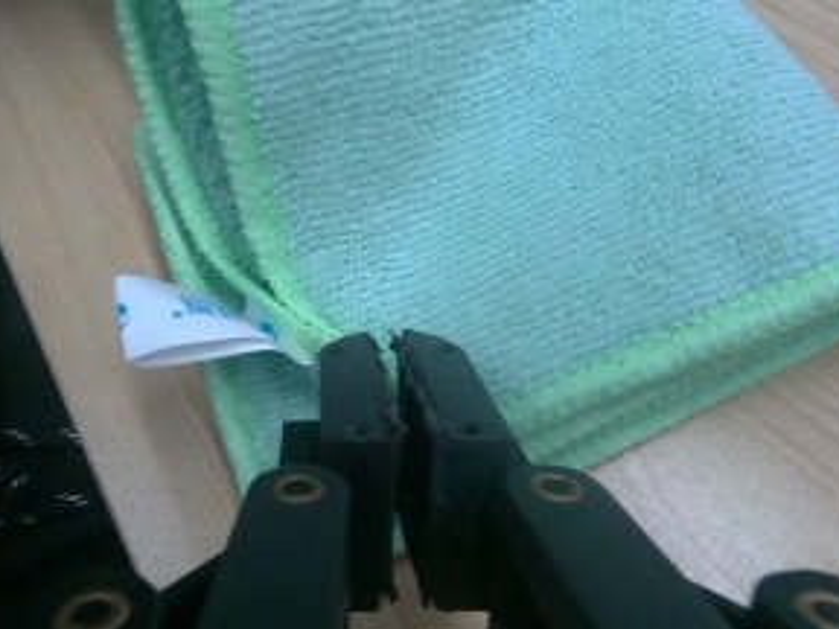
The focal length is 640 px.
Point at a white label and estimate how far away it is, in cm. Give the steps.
Position in the image: (182, 321)
Opposite edges: (117, 320), (272, 320)
Apparent size = 272 - 117 = 155 px
Actual size: about 2.5 cm
Distance = focal length * actual size / apparent size = 640 * 2.5 / 155 = 10.3 cm
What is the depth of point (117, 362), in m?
0.14
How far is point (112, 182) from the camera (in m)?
0.17
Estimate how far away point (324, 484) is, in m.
0.07
